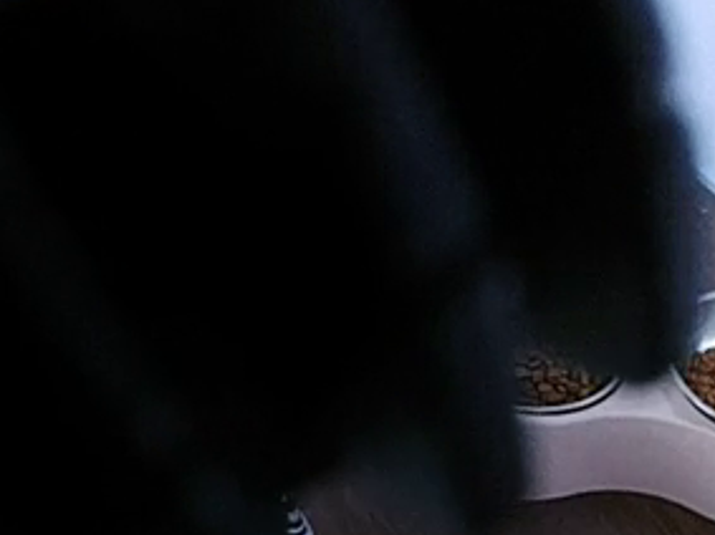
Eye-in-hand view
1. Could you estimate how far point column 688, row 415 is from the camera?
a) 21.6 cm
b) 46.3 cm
b
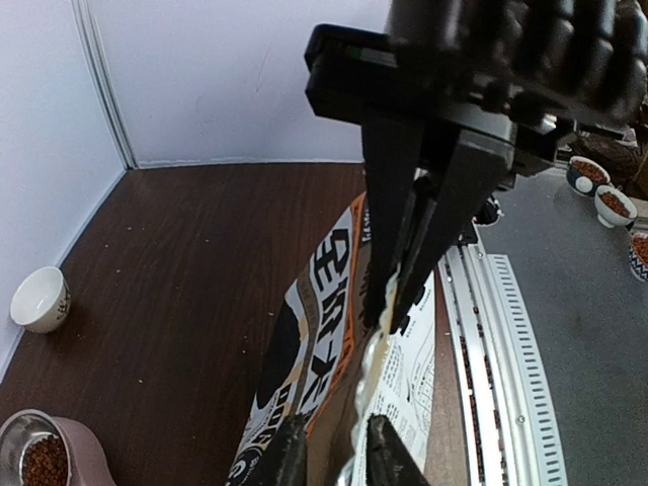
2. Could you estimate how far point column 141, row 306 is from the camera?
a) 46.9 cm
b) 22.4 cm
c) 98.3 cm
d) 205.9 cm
a
